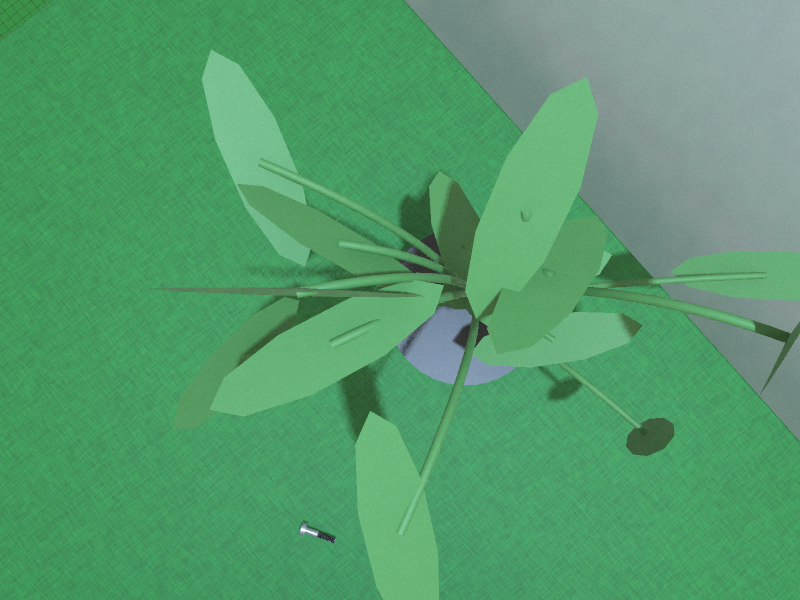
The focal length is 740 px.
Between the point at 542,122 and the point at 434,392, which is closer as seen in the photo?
the point at 542,122

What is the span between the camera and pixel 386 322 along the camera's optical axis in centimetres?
29.3

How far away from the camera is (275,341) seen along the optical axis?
289mm

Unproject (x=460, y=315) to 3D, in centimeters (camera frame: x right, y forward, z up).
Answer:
(4.5, 55.1, -1.2)

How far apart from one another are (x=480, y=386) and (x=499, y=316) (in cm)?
38.3

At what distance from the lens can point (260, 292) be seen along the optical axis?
10.71 inches

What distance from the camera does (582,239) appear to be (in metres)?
0.316

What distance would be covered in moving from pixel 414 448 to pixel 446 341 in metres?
0.141

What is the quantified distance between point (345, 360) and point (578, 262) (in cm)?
10.4

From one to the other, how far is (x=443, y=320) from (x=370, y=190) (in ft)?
0.571

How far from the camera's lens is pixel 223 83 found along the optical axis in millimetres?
324

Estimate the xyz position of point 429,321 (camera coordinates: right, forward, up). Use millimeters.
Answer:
(22, 550, -16)

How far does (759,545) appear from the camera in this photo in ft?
2.101

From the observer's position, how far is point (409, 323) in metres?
0.293

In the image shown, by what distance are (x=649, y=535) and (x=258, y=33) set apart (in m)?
0.569

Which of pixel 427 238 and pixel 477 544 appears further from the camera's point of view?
pixel 477 544

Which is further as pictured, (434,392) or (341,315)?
(434,392)

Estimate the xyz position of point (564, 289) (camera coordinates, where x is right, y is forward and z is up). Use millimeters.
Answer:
(65, 291, 4)

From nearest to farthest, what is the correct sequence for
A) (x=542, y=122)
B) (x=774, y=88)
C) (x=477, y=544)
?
(x=542, y=122)
(x=774, y=88)
(x=477, y=544)

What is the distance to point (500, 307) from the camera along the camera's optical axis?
281mm

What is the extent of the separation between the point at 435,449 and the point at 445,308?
268mm

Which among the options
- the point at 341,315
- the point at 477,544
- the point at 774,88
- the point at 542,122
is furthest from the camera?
the point at 477,544

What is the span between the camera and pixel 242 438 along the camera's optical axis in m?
0.648
